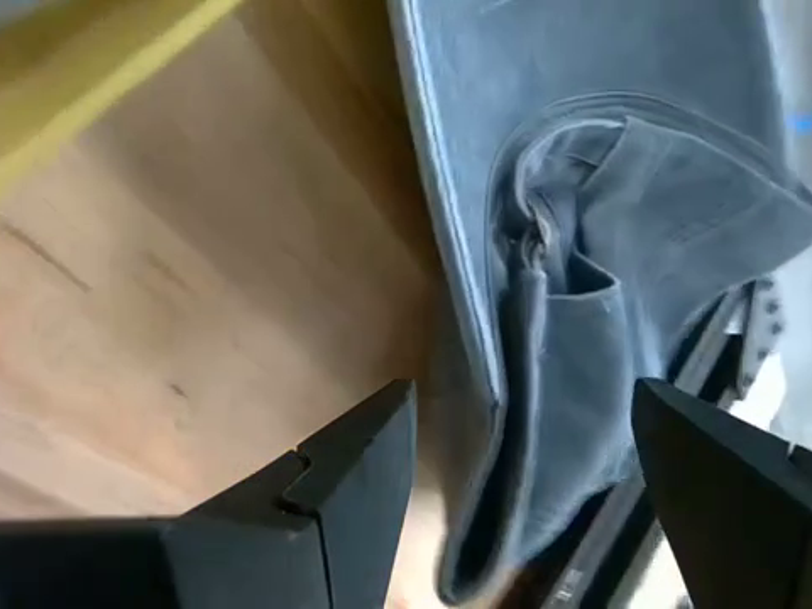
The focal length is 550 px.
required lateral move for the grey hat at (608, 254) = right
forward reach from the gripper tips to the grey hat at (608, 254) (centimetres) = 10.0
